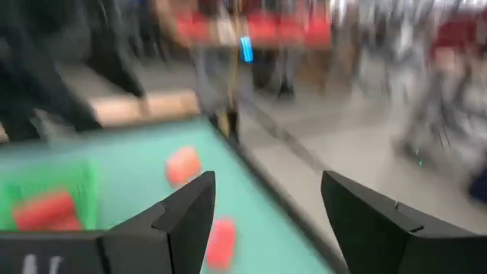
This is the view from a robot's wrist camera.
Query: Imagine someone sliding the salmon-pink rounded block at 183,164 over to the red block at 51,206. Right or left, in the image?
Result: Left.
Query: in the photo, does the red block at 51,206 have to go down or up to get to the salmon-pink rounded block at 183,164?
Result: Up.
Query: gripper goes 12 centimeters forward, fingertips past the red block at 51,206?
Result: No.
